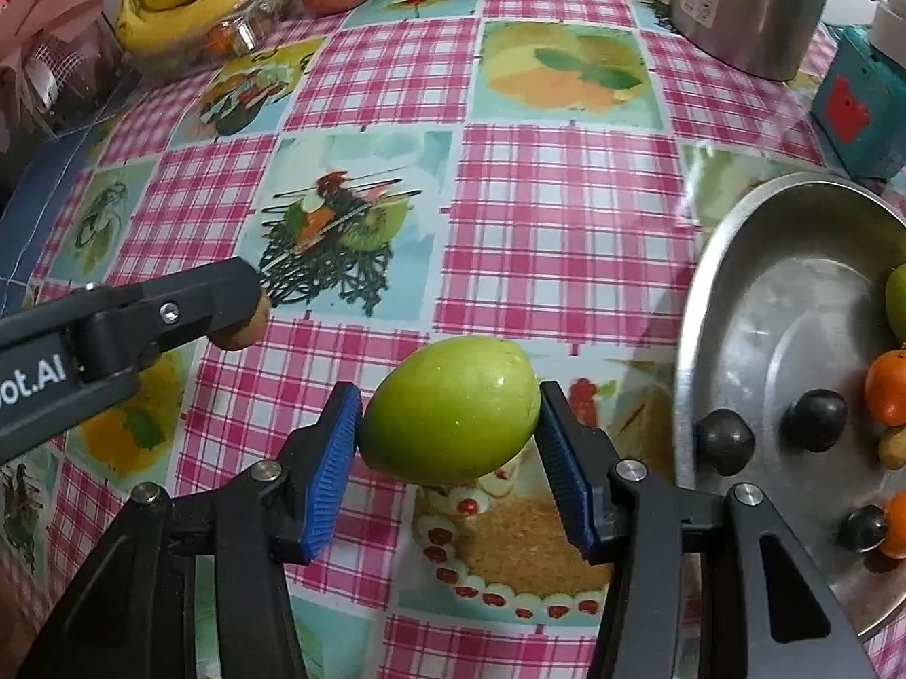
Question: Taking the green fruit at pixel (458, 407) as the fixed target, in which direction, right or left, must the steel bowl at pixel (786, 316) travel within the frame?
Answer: left

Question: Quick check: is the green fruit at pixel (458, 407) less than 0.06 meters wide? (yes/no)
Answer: yes

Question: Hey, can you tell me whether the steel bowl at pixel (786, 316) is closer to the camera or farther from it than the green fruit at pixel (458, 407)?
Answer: farther

